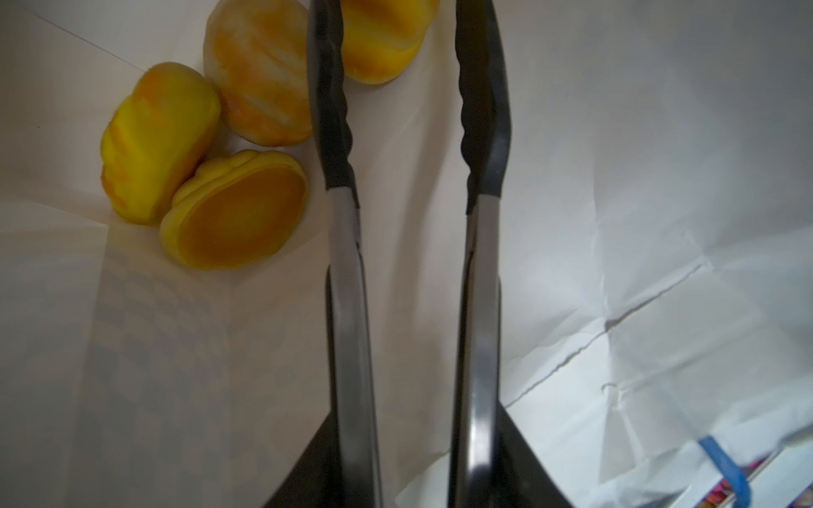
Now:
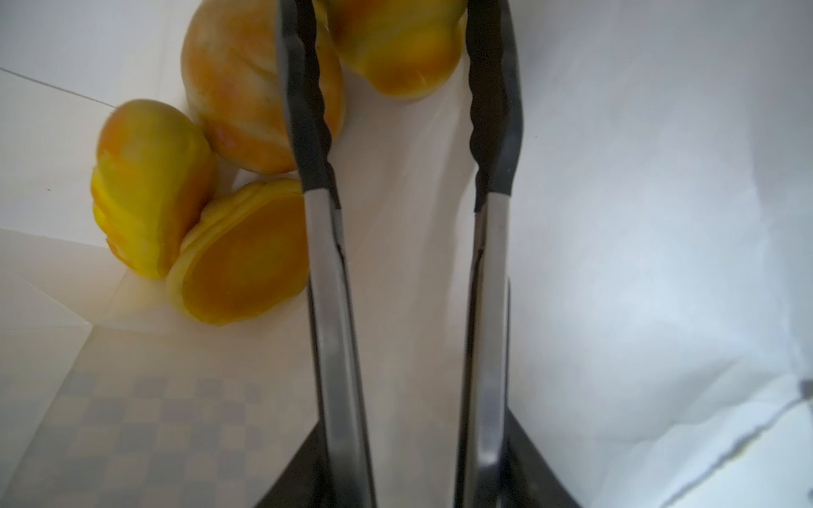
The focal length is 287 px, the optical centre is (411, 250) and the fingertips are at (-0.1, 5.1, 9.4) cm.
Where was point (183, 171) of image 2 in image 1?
[202, 128]
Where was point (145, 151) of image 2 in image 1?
[178, 105]
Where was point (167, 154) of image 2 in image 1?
[194, 111]
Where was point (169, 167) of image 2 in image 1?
[193, 123]
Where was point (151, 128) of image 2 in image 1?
[186, 87]
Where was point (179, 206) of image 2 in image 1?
[188, 158]
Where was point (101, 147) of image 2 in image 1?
[139, 93]
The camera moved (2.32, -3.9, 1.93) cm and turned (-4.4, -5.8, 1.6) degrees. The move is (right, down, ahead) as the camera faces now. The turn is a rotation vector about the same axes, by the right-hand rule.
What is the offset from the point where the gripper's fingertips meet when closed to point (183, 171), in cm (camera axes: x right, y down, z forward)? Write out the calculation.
Same point in image 1: (202, 128)
Lens distortion: small
Without the rotation = (202, 128) rotated by (4.4, 5.8, -1.6) degrees = (234, 116)
Disparity in y = 116 - 171 = -55 px
Pixels from centre = 116 - 250 = -134 px
Depth = (focal length * move down - pixels from centre * move ahead) / disparity = (287 * (-3.9) - (-134) * 1.93) / (-55) = (-1119.3 - (-258.62)) / (-55) = -860.68 / (-55) = 15.6 cm
Right of the camera: about -12.4 cm
Down from the camera: about -4.1 cm
Offset = (right, down, depth) - fingertips = (-12.4, -4.1, 15.6) - (-0.1, 5.1, 9.4) = (-12.3, -9.2, 6.2) cm
Is that point where the fingertips would close? no
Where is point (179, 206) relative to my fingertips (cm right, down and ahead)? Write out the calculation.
Same point in image 1: (188, 158)
Lens distortion: small
Without the rotation = (188, 158) rotated by (4.4, 5.8, -1.6) degrees = (224, 146)
Disparity in y = 146 - 206 = -60 px
Pixels from centre = 146 - 250 = -104 px
Depth = (focal length * move down - pixels from centre * move ahead) / disparity = (287 * (-3.9) - (-104) * 1.93) / (-60) = (-1119.3 - (-200.72)) / (-60) = -918.58 / (-60) = 15.3 cm
Right of the camera: about -12.5 cm
Down from the camera: about -2.2 cm
Offset = (right, down, depth) - fingertips = (-12.5, -2.2, 15.3) - (-0.1, 5.1, 9.4) = (-12.4, -7.3, 5.9) cm
Is that point where the fingertips would close? no
